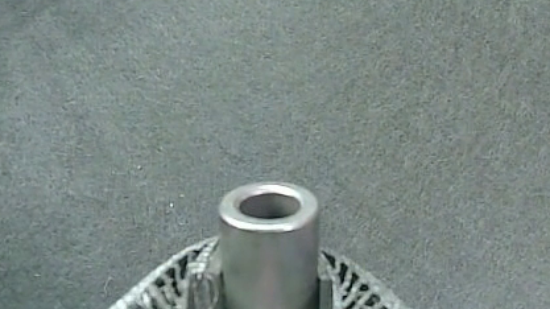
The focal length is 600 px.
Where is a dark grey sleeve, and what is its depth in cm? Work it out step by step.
Location: (268, 283)
Edge pixels: (222, 284), (319, 284)
Span in the image = 319 - 222 = 97 px
True span ≈ 2.0 cm
Distance from the camera = focal length * true span / span in the image = 600 * 2.0 / 97 = 12.4 cm
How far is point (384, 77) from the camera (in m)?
0.251
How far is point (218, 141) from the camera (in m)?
0.242
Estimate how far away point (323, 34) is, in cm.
25.7
